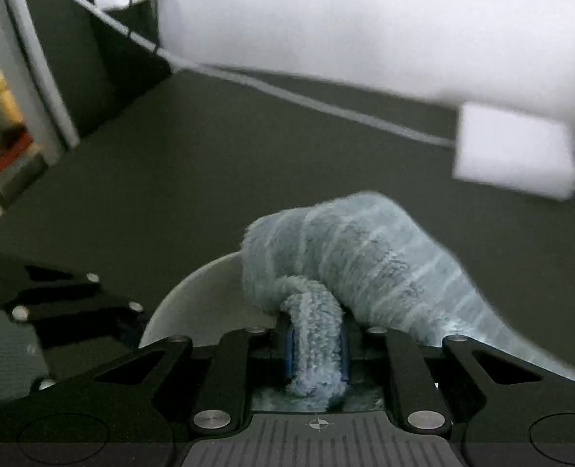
(1) Give the 3D distance separating the point at (296, 421) and the point at (135, 388). Write numbers in words.
Solution: four centimetres
(2) Find the distance between the point at (80, 416) and the point at (523, 402). Write numbers in words.
Solution: nine centimetres
(3) What distance is the point at (296, 421) from the camera at? Write numbers in words.
Solution: six centimetres
